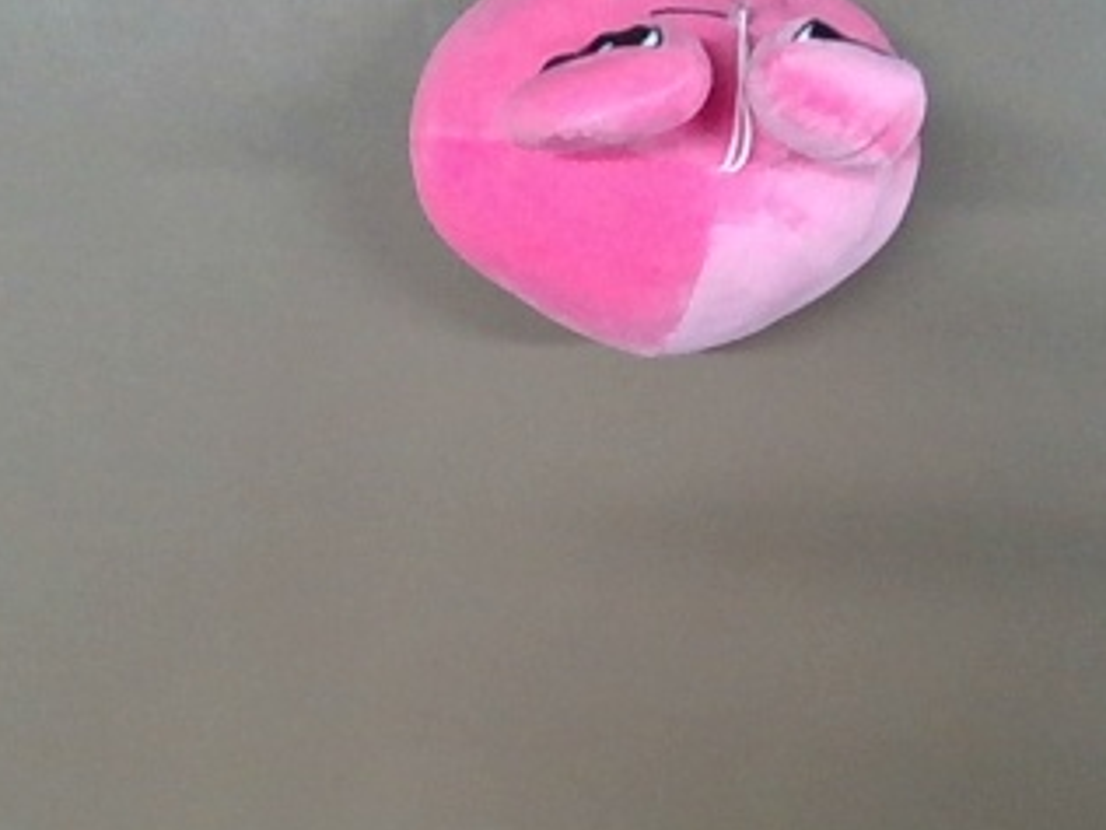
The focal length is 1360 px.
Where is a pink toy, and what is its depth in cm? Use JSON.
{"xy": [666, 131], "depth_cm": 41.6}
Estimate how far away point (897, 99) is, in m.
0.387
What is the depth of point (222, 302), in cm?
60.4
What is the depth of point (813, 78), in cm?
38.8
